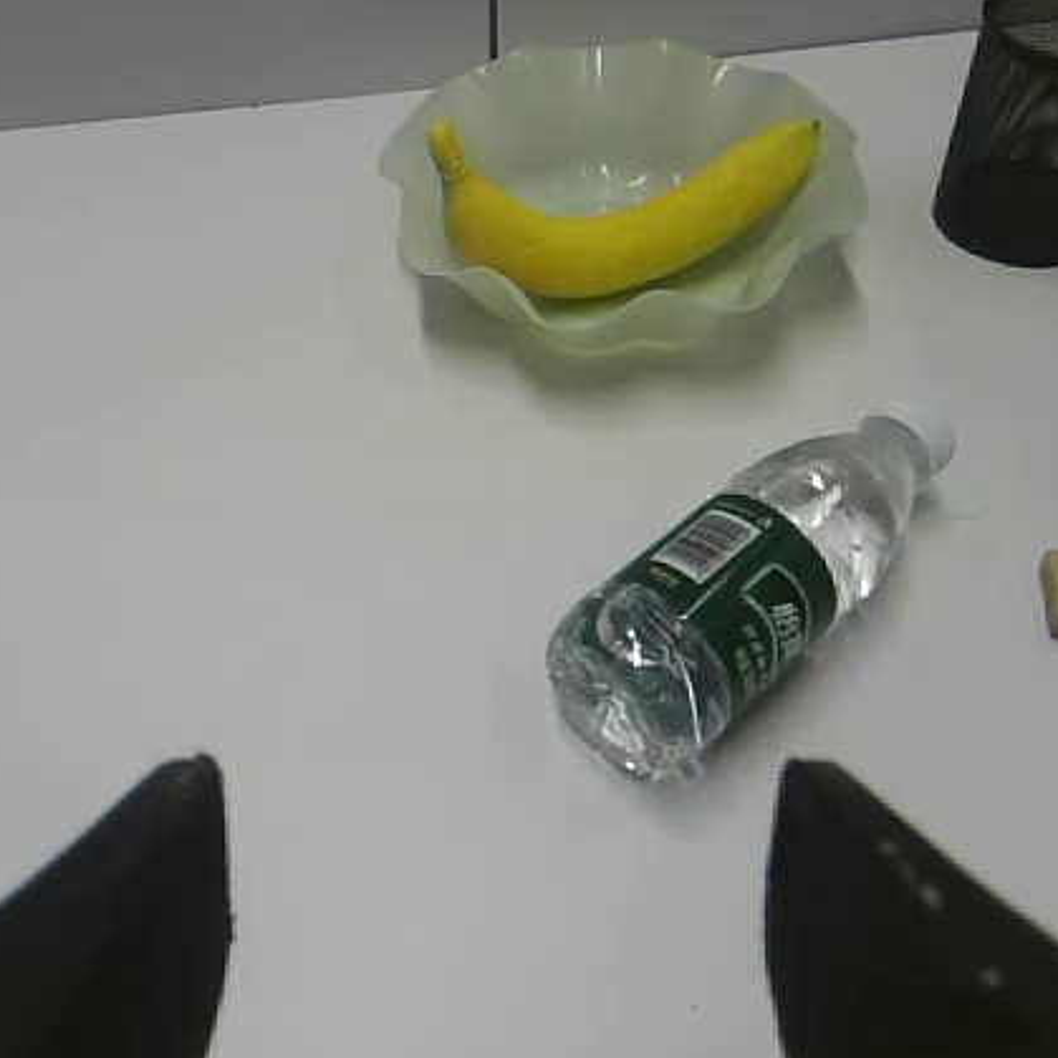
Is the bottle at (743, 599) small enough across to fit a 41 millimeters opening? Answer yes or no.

no

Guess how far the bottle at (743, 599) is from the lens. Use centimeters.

37.6 centimeters

